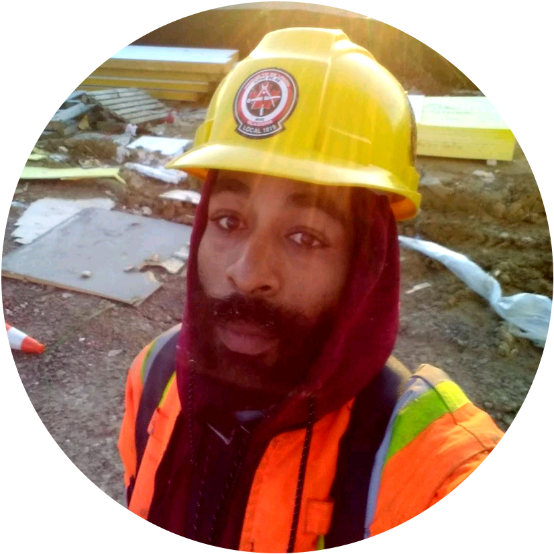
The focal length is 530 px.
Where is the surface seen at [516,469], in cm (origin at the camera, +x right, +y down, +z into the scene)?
(52, 42, 117)

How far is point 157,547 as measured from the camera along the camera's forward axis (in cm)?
153

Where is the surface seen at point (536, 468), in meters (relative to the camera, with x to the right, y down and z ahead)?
(0.59, 0.43, 1.20)

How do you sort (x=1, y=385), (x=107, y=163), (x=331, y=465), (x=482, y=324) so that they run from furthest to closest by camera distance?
(x=107, y=163) > (x=482, y=324) > (x=1, y=385) > (x=331, y=465)

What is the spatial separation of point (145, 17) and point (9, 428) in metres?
10.3

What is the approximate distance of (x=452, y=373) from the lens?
12.7ft

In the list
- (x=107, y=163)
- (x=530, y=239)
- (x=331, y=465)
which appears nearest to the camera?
(x=331, y=465)

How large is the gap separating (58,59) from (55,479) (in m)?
8.41

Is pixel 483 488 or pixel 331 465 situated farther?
pixel 331 465

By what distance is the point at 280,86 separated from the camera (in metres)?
1.53

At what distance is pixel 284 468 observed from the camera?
139 centimetres

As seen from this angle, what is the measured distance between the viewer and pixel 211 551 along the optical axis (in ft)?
4.69

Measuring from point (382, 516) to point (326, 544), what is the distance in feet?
0.64

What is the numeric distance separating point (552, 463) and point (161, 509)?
8.55ft

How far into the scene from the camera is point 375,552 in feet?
3.99

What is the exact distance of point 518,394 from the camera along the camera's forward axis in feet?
12.0

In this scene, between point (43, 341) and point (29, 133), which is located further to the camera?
point (29, 133)

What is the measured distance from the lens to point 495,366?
3.93m

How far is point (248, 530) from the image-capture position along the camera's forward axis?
53.3 inches

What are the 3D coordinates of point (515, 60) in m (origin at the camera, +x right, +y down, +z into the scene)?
(4.32, -3.93, 9.63)

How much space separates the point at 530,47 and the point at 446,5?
3.78 metres

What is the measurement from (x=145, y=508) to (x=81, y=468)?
175cm

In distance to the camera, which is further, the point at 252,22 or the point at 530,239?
the point at 252,22
